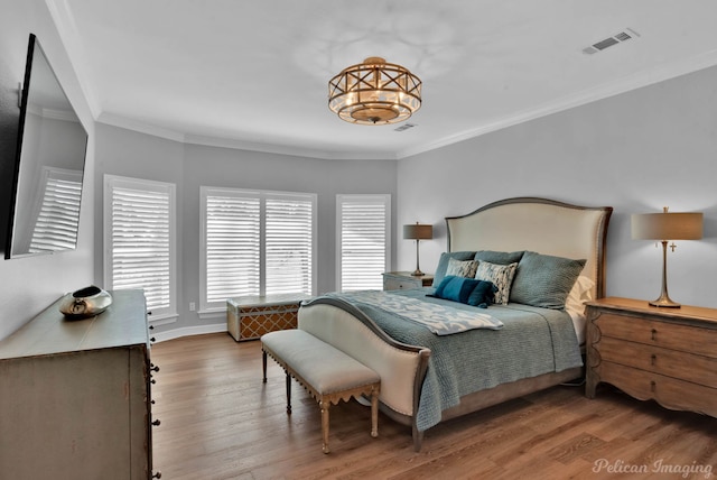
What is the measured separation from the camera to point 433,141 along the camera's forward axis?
5.57 meters

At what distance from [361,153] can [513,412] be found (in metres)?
4.41

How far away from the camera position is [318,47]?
281 centimetres

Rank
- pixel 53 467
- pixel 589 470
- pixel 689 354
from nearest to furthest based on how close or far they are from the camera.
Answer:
pixel 53 467
pixel 589 470
pixel 689 354

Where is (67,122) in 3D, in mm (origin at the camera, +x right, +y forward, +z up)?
(-1553, 2049, 625)

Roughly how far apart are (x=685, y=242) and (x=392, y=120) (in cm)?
256

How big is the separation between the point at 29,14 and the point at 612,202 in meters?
4.40

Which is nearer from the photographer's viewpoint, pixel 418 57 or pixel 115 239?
pixel 418 57

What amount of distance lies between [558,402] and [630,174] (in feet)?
6.92

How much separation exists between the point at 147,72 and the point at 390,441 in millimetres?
3509

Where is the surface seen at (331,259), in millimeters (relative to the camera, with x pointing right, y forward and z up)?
(-448, 6266, -320)

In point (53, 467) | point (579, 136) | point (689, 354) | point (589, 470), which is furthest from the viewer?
point (579, 136)

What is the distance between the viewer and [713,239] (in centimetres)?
296

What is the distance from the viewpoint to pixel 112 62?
309cm

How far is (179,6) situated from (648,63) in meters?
3.53

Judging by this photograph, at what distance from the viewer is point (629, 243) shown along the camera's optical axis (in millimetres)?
3471

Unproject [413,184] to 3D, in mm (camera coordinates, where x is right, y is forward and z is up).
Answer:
(869, 6008, 869)

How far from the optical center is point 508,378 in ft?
9.21

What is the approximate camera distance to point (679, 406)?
2697mm

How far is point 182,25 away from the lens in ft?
8.36

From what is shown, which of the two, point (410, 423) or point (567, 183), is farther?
point (567, 183)

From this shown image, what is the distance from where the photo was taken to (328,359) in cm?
268

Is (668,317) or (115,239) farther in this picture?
(115,239)
